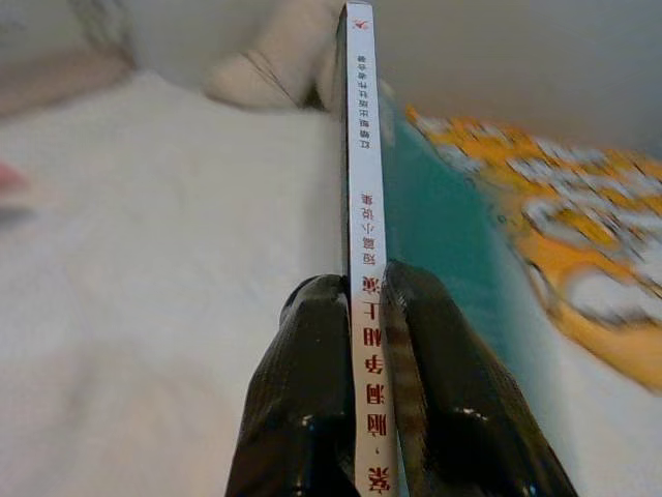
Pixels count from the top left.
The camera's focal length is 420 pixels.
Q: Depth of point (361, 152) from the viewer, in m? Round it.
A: 0.11 meters or so.
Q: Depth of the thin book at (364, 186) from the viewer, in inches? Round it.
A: Roughly 4 inches from the viewpoint.
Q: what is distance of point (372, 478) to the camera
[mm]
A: Maybe 80 millimeters.
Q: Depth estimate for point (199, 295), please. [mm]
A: Maybe 386 millimeters.
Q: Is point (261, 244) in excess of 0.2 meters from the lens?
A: yes
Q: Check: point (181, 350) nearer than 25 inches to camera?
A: yes
